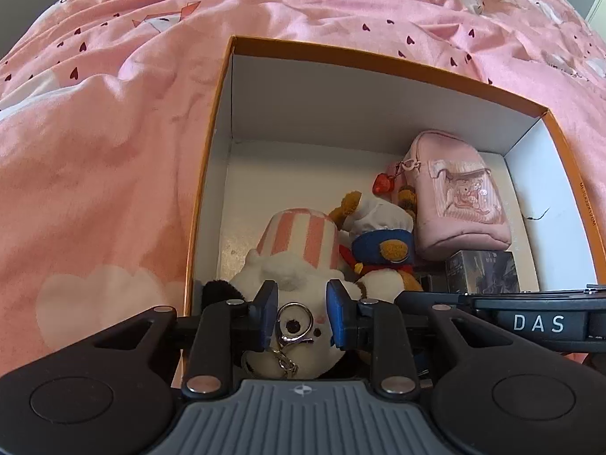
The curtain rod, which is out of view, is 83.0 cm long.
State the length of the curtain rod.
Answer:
The curtain rod is 83.0 cm long.
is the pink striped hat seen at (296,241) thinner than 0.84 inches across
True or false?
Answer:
false
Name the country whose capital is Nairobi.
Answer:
Kenya
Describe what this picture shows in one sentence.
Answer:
A black gripper with blue-tipped fingers is held over an open box on pink bedding, with plush toys, a tiny pink bag and a small dark box inside.
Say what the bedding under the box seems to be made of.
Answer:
Soft woven fabric, perhaps cotton
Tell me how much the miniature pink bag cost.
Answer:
I can't tell its price from the photo.
